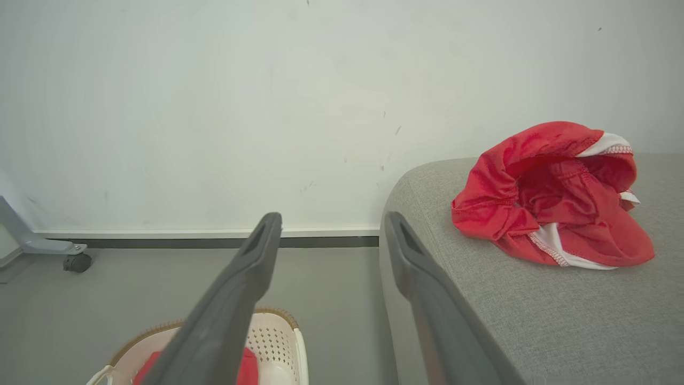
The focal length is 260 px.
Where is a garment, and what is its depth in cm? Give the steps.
Position in the image: (556, 198)
Endpoints: (549, 265), (562, 121)
Apparent span = sqrt((562 - 549)^2 + (265 - 121)^2) = 145 px
Physical span: about 13.4 cm
Distance = focal length * physical span / apparent span = 260 * 13.4 / 145 = 24.0 cm
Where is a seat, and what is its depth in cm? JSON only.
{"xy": [535, 300], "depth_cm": 22.1}
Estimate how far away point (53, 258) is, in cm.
76.5
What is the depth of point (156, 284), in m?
0.685
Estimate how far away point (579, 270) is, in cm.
23.0
